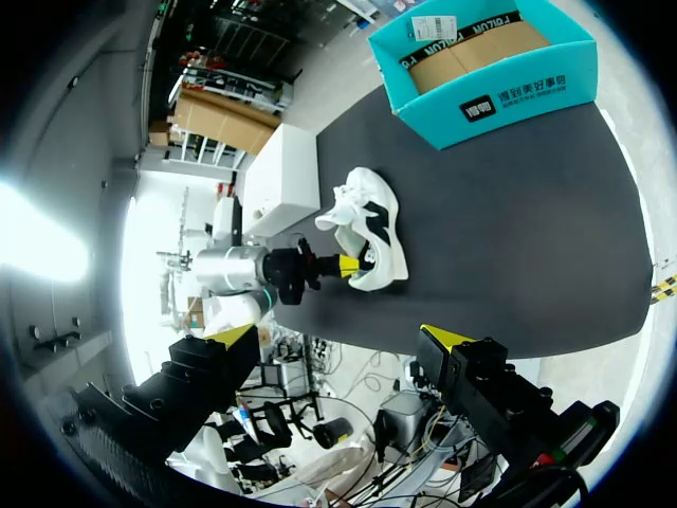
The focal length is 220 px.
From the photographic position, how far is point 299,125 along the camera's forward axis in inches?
101.01

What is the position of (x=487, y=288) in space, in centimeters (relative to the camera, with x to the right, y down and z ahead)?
(25.1, 6.6, 32.0)

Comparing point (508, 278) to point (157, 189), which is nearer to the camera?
point (508, 278)

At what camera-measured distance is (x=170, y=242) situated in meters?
3.592

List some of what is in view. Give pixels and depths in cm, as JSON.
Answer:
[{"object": "shoe", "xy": [370, 227], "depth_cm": 43.3}]

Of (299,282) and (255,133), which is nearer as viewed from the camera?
(299,282)

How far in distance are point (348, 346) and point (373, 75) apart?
238.1cm

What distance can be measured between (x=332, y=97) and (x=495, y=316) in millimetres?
2528

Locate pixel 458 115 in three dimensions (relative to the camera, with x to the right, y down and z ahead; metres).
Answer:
(0.195, -0.221, 0.283)

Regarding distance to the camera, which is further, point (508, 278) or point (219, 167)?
point (219, 167)

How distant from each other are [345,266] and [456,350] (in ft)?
1.192

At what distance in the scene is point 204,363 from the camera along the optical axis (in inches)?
2.37

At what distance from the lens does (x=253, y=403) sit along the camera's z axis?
6.696ft

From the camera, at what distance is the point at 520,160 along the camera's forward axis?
0.882 ft

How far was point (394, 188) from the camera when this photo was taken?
487mm

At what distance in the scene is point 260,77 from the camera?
8.692 feet

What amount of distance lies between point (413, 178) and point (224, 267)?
0.445 meters

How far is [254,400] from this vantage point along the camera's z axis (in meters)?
2.062
